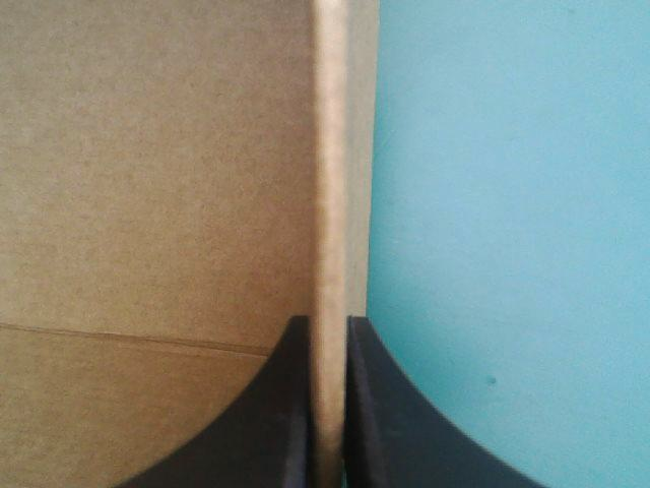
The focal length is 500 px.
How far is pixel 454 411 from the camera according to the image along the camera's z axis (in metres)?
0.215

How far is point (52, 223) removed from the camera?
0.197 metres

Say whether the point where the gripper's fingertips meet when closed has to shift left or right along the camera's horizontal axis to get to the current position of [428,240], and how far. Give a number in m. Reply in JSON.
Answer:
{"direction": "right", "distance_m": 0.046}

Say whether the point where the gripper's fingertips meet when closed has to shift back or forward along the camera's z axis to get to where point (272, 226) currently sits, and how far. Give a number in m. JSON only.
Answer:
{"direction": "forward", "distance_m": 0.063}

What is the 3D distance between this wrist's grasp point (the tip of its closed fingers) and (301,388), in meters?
0.037

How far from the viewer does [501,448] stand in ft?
0.692

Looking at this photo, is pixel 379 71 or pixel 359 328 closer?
pixel 359 328

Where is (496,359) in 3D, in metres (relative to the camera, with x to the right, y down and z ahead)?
(0.074, 0.059, 0.216)

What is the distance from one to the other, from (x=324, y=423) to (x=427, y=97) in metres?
0.182

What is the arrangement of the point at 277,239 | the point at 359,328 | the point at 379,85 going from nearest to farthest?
the point at 359,328
the point at 277,239
the point at 379,85

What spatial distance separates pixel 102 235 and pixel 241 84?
0.257 feet

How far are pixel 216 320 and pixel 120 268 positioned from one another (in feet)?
0.139

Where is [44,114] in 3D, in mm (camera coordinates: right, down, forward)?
(-109, -41, 197)

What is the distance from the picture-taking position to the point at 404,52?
0.786 ft

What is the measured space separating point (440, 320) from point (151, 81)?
0.154m

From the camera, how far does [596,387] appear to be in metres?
0.211

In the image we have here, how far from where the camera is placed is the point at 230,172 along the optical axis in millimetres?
187

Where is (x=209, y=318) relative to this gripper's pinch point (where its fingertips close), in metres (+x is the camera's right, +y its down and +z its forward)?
(-0.044, 0.005, 0.067)

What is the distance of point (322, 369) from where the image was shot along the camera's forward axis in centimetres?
9.1

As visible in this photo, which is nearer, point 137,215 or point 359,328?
point 359,328

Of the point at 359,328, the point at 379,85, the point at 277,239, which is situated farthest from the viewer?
the point at 379,85

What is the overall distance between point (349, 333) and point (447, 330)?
125 millimetres

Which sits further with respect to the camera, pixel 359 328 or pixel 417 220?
pixel 417 220

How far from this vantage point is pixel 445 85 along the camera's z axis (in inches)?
9.26

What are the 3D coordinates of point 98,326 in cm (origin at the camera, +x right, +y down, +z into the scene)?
(-8.7, 4.1, 19.4)

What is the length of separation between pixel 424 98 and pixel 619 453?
0.565 feet

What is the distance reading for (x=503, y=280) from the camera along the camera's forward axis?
0.724 ft
